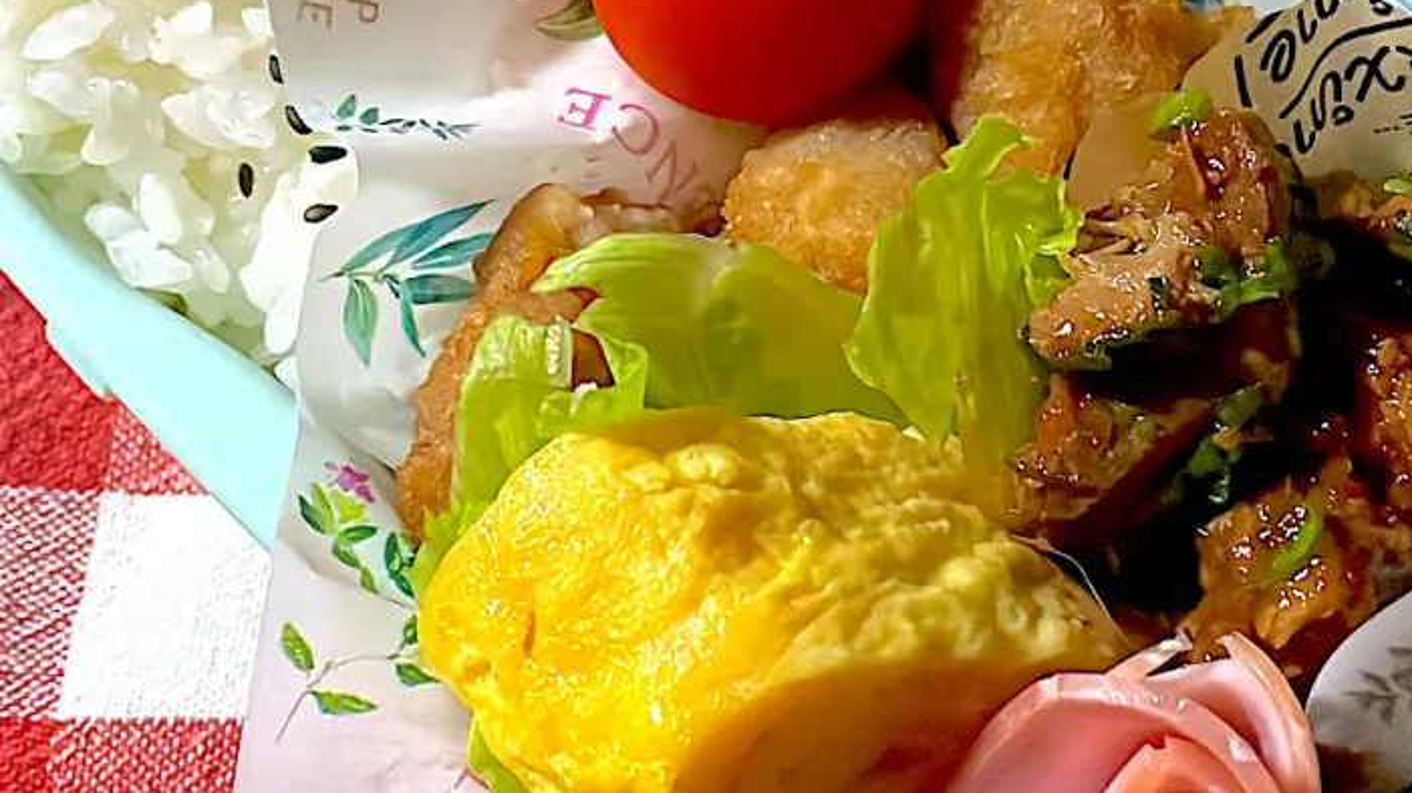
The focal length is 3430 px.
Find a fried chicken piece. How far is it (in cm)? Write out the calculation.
Pixel: (512, 294)
Edge pixels: (397, 512), (597, 192)
Size in the image = √((597 − 397)² + (512 − 192)²) = 377 px
True size ≈ 3.0 cm
Distance from the camera = focal length × true size ÷ size in the image = 3430 × 3.0 ÷ 377 = 27.3 cm
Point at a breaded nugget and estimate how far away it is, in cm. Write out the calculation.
Pixel: (1050, 33)
Edge pixels: (927, 27), (1213, 39)
Size in the image = √((1213 − 927)² + (39 − 27)²) = 286 px
True size ≈ 2.3 cm
Distance from the camera = focal length × true size ÷ size in the image = 3430 × 2.3 ÷ 286 = 27.6 cm
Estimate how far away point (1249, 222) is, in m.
0.25
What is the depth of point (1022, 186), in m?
0.27
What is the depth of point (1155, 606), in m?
0.26
